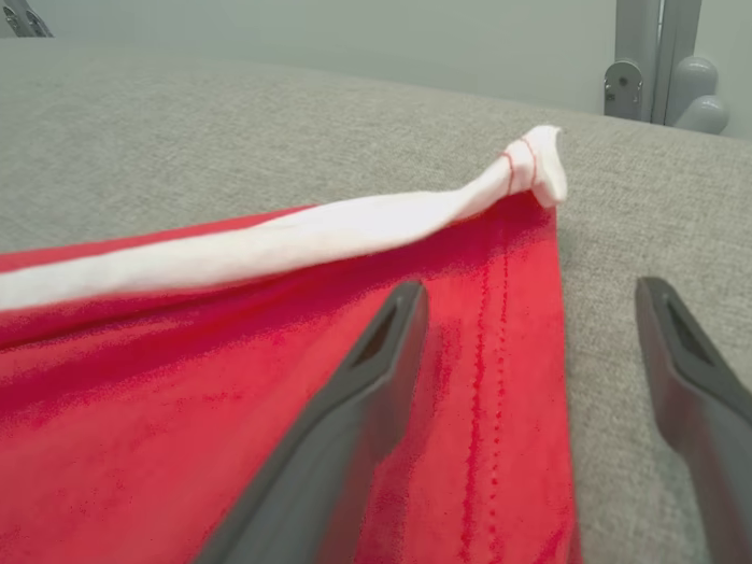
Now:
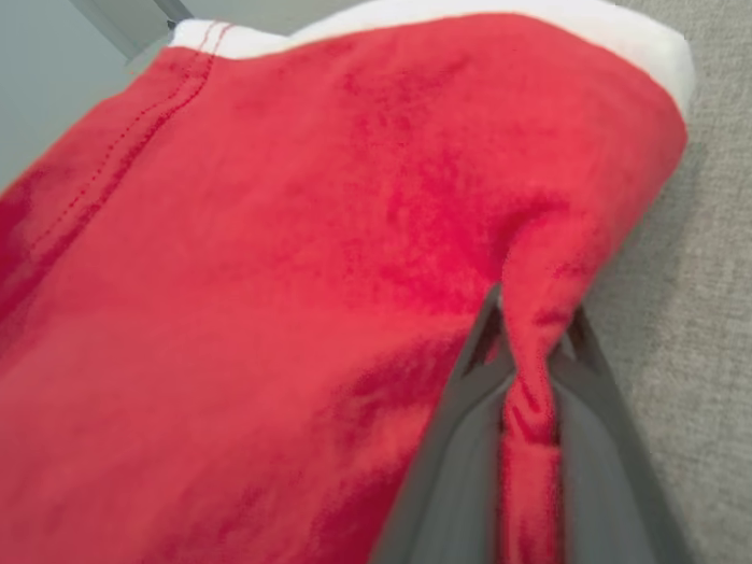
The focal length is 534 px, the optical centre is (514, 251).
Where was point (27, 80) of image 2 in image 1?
out of view
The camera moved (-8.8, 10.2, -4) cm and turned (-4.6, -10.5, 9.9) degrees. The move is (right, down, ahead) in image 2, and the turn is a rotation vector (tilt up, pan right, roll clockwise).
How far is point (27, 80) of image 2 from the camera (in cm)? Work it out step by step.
Same point in image 1: out of view, so can't triangulate
Depth by eye ≈ 81.9 cm
